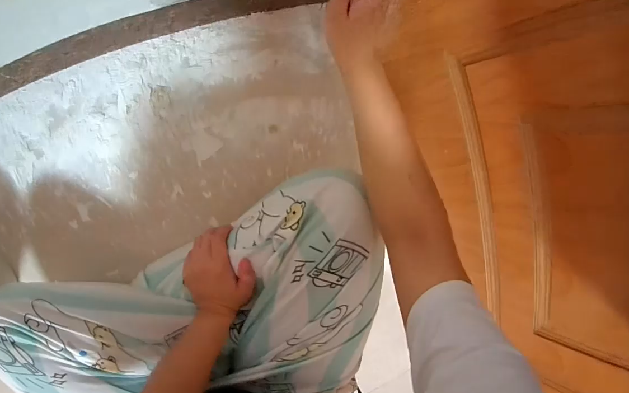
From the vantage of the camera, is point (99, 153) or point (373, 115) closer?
point (373, 115)

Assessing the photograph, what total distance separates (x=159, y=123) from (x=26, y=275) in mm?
350

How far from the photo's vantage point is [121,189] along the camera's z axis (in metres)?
0.459

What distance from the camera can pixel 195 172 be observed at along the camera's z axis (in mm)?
499

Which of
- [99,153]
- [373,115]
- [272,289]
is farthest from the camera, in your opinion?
[99,153]

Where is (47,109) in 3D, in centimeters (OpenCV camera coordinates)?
(-40.7, -12.3, 39.6)

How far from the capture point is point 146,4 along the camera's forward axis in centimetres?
32.8

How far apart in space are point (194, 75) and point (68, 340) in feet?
1.341

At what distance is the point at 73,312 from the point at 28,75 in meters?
0.340

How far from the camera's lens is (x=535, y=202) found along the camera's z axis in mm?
374

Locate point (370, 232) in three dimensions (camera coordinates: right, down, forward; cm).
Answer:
(6.7, 4.4, 40.6)

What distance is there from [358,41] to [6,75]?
0.472 metres

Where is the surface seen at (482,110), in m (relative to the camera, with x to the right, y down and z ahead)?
(0.227, -0.109, 0.412)

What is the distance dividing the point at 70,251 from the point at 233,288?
285 mm

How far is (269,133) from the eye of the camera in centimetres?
53.4

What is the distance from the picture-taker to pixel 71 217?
43.1cm

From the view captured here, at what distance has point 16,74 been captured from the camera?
1.064 ft

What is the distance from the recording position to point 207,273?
394mm

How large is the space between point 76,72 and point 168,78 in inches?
6.12

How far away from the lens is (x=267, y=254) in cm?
39.4

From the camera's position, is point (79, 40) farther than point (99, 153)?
No

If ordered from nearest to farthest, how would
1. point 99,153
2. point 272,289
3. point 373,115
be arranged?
point 373,115 → point 272,289 → point 99,153
